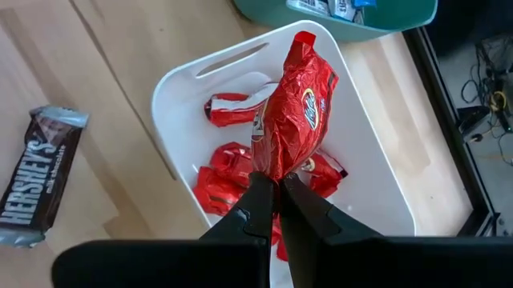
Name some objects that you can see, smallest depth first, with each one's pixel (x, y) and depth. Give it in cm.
Hershey's chocolate bar: [30, 202]; 15.8 cm
white plastic bin: [371, 194]; 22.1 cm
green plastic bin: [388, 16]; 28.6 cm
blue snack package: [358, 18]; 29.6 cm

